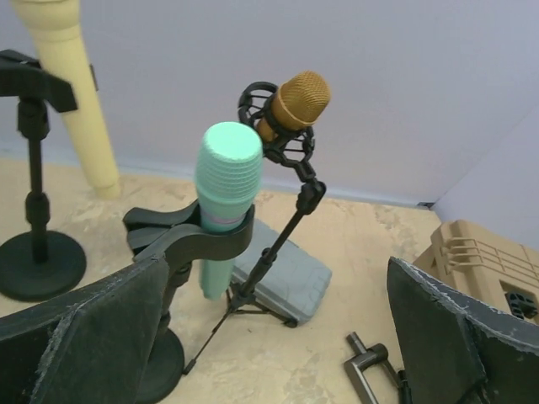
- If the photo were rotated 90 degrees clockwise, which would be further right: the gold mic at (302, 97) or the microphone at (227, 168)?
- The gold mic.
- Suppose the gold mic and the microphone traded spots. Would the gold mic then be nearer the camera than the microphone?
- Yes.
- If both were the same real size, which would look smaller in the photo: the microphone or the gold mic?
- The gold mic.
